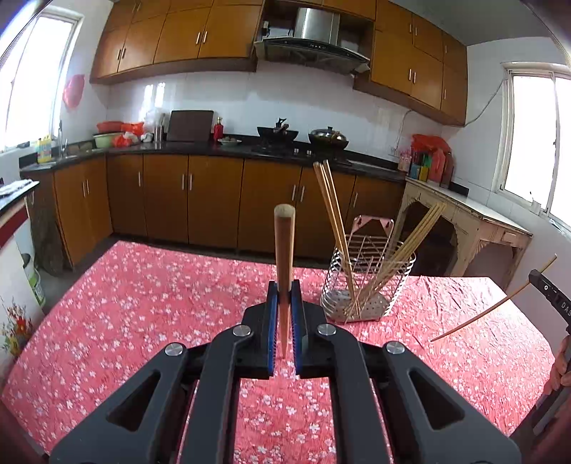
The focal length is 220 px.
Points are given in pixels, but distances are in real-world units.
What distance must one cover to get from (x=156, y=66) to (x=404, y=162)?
2.402 meters

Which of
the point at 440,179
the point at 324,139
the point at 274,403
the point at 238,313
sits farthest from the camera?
the point at 440,179

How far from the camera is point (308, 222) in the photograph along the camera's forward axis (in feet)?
5.070

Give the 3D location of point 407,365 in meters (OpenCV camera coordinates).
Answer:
(0.040, 0.044, 0.054)

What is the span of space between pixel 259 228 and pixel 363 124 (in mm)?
1349

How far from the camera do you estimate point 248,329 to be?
0.251ft

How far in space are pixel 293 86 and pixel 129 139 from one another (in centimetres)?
153.5

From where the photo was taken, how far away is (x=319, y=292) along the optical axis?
1.365 ft

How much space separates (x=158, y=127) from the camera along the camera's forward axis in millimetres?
1595

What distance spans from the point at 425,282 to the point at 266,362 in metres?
0.586

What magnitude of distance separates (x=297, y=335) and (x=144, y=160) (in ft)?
5.417

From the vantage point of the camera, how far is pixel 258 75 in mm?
1559

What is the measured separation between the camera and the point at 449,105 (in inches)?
52.68

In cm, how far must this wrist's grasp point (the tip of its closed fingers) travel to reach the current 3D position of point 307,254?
155.0

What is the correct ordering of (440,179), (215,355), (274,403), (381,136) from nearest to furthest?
(215,355)
(274,403)
(440,179)
(381,136)

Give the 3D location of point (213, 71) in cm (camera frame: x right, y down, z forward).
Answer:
(-63.8, -143.7, 150.9)

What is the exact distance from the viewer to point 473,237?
0.748m

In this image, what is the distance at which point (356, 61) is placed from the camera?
3.934 ft

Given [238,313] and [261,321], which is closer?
[261,321]

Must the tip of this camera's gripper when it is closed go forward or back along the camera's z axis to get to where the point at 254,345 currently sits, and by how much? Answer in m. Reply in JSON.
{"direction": "back", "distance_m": 0.058}

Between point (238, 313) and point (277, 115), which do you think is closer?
point (238, 313)

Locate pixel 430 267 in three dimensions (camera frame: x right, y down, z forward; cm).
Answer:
(95.4, 23.5, 119.8)

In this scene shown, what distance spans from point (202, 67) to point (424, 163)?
2214 millimetres

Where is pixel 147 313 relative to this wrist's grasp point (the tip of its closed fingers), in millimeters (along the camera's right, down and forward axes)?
(-219, 96, 154)

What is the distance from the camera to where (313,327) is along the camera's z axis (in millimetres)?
81

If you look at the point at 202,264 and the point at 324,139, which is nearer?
the point at 202,264

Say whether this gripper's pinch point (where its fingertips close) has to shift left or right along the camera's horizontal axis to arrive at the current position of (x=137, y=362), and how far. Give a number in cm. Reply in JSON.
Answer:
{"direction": "left", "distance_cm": 19.4}
